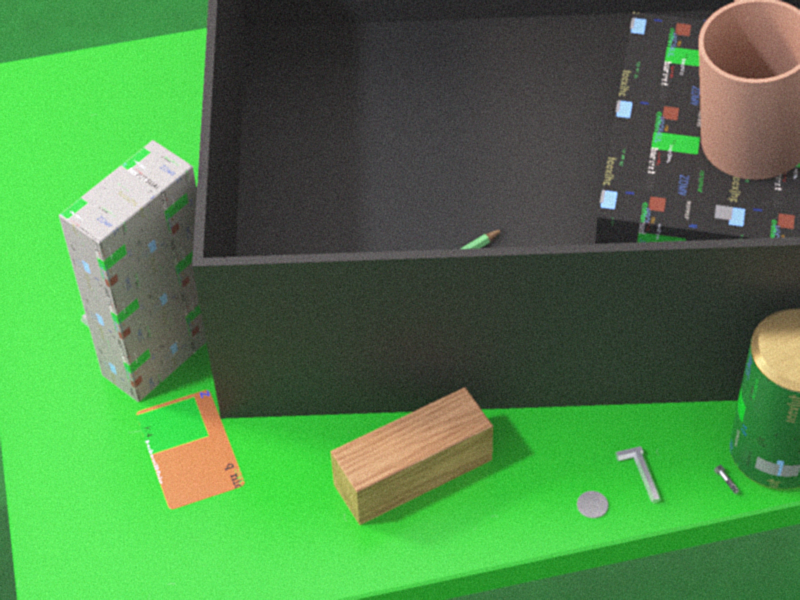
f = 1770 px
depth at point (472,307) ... 1.15m.
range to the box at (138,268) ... 1.16m.
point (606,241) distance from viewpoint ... 1.30m.
